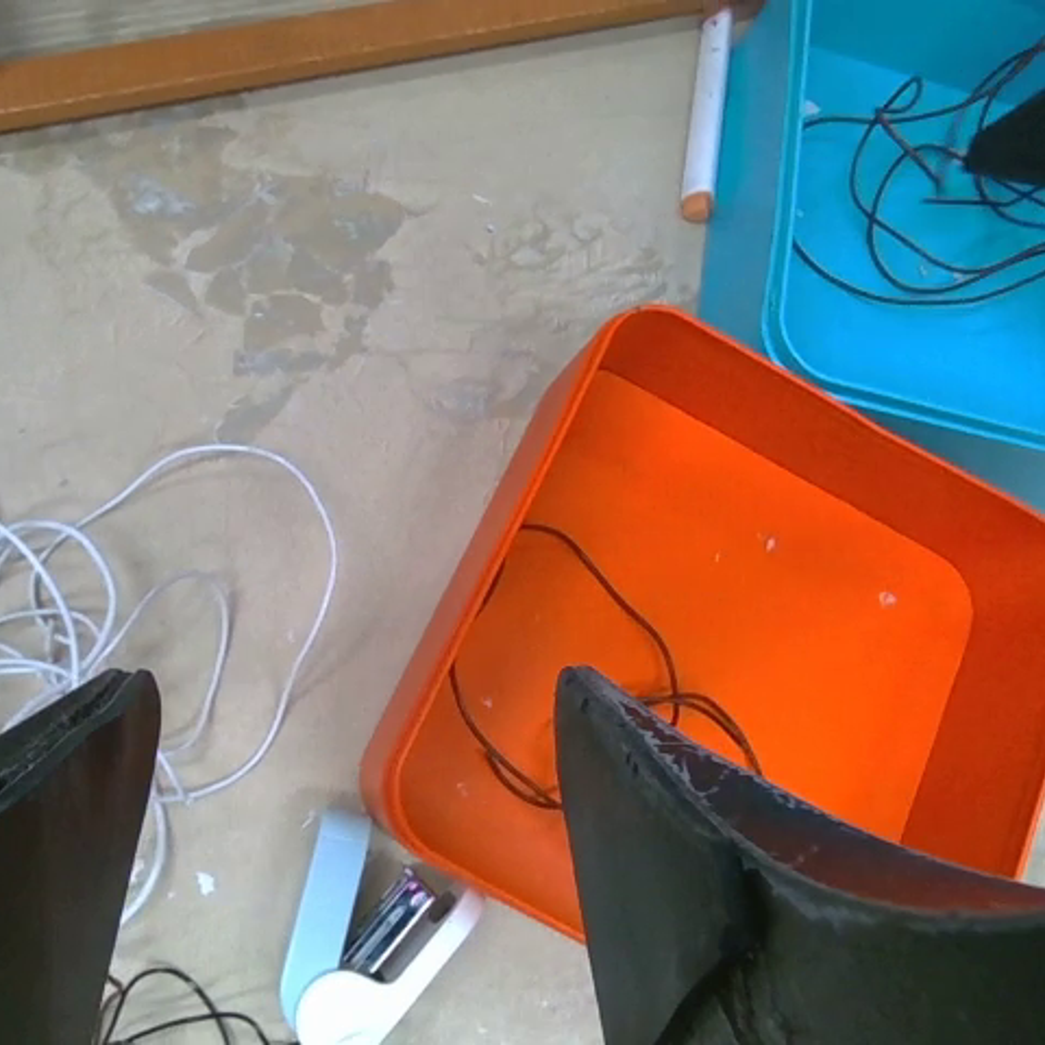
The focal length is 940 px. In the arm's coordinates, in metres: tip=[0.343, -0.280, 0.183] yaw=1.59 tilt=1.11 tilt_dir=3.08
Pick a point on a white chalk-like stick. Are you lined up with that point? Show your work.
White chalk-like stick: pixel (704, 164)
Where the gripper would land if it went straight down: (296, 741)
Offset right in the picture ≈ 0.150 m
Offset up in the picture ≈ 0.222 m
Picture right, in the arm's axes = (cos(yaw), sin(yaw)) = (cos(1.59), sin(1.59)) = (-0.019, 1.000)
Picture up, in the arm's axes = (-sin(yaw), cos(yaw)) = (-1.000, -0.019)
Move = offset right × picture right + offset up × picture up = 0.150 × (-0.019, 1.000) + 0.222 × (-1.000, -0.019) = (-0.225, 0.146) m
New position = tip + move = (0.343, -0.280) + (-0.225, 0.146) = (0.118, -0.134) m
Length of the move = √((-0.225)² + 0.146²) = 0.268 m
Lined up (within 0.02 m)? 0.268 ≥ 0.02, so no
